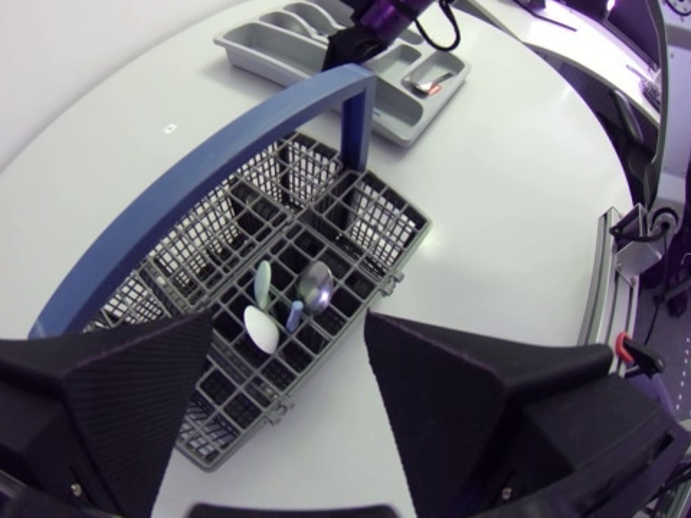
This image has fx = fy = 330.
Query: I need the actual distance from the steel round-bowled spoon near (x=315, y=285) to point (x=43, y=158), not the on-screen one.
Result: 0.524 metres
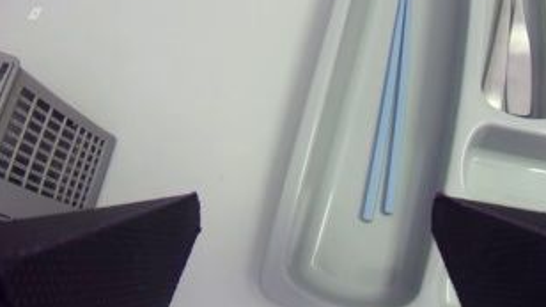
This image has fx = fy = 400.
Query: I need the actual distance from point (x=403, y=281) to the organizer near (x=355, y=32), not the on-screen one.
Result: 0.159 metres
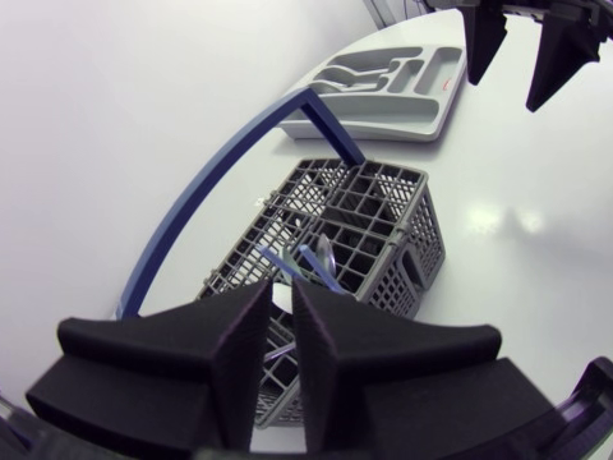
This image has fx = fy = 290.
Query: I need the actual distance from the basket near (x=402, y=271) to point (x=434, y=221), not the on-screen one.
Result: 0.059 metres
